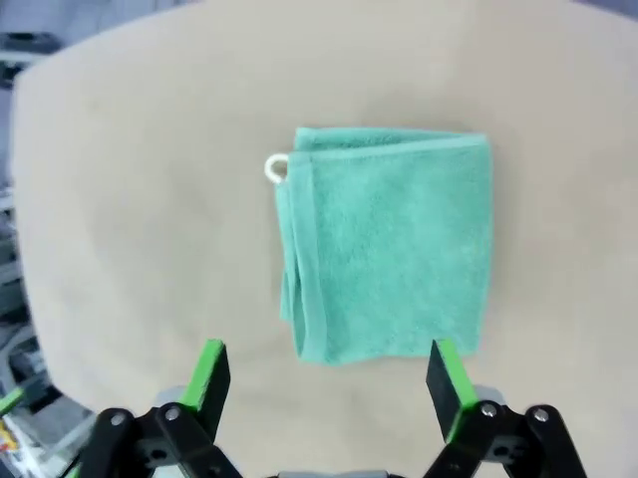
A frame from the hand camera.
The towel near (x=389, y=244) lies at roughly 302 millimeters from the camera.
The depth at pixel (x=386, y=329) is 320 millimeters.
The estimated depth of pixel (x=57, y=263) from the camera is 446 millimeters.
Of pixel (x=115, y=56) and pixel (x=171, y=358), the one sitting further away is pixel (x=171, y=358).
In the depth comparison of pixel (x=546, y=307) and pixel (x=485, y=414), the closer one is pixel (x=485, y=414).
